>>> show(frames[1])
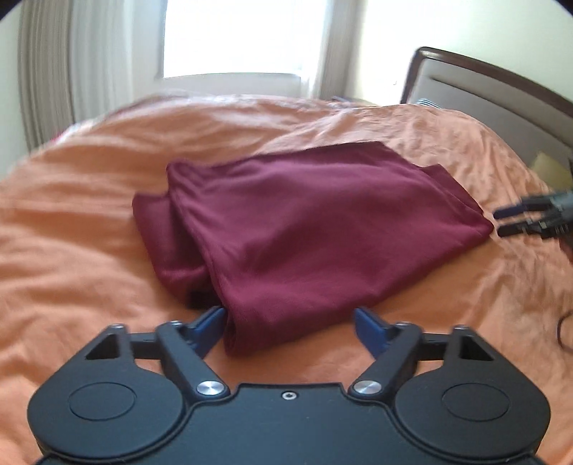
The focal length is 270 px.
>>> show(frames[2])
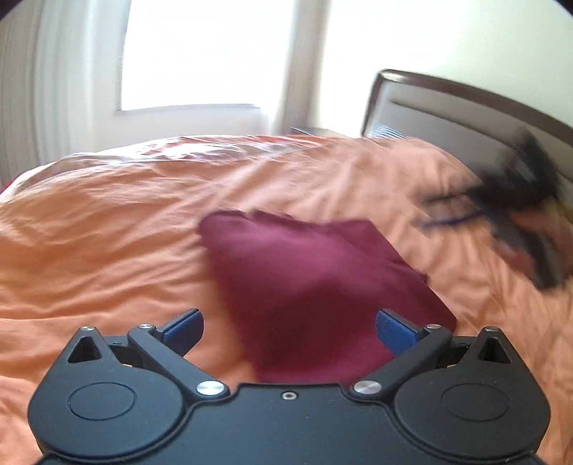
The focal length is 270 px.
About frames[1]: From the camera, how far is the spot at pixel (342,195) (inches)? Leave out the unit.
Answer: 11.4
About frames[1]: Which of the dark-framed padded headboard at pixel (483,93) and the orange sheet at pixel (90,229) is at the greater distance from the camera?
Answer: dark-framed padded headboard
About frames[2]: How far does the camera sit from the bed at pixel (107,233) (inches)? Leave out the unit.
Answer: 12.1
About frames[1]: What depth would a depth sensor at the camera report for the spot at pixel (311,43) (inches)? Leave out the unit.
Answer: 81.8
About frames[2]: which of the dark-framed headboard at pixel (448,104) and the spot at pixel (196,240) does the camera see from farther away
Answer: dark-framed headboard at pixel (448,104)
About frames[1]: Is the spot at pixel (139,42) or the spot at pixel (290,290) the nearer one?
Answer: spot at pixel (290,290)
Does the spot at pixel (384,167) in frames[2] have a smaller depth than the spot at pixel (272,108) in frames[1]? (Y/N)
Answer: N.
